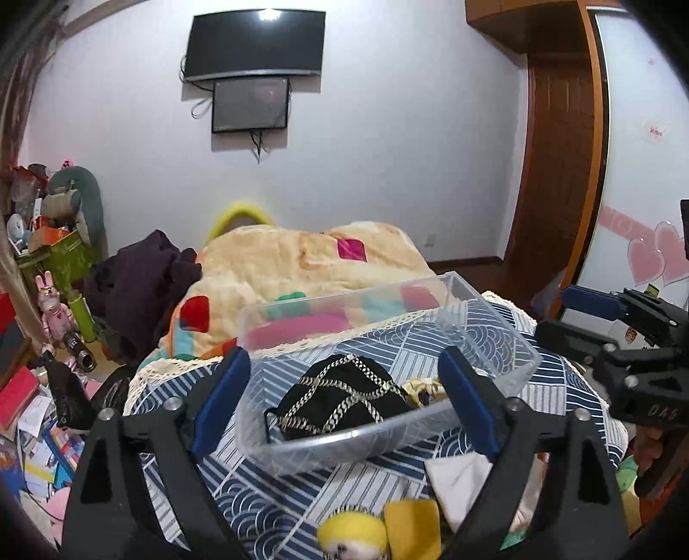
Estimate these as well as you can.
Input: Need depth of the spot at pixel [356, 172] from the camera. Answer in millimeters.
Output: 1485 mm.
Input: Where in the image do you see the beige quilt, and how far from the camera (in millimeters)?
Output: [302, 263], 692 mm
